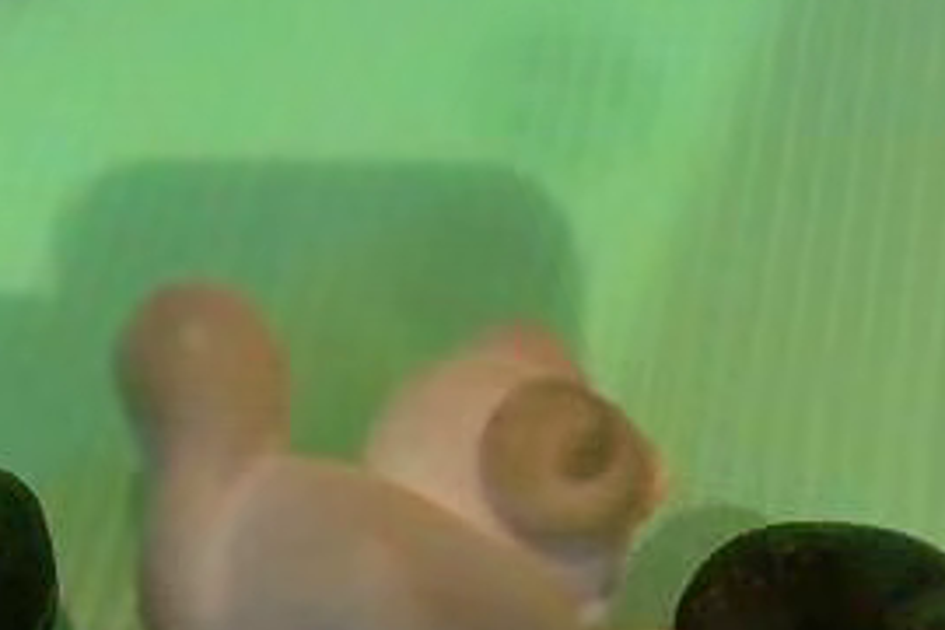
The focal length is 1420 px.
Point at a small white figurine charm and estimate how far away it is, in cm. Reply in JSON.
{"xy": [372, 624], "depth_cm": 9.3}
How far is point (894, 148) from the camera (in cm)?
13.2
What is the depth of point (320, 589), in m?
0.093
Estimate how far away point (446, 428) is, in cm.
10.6
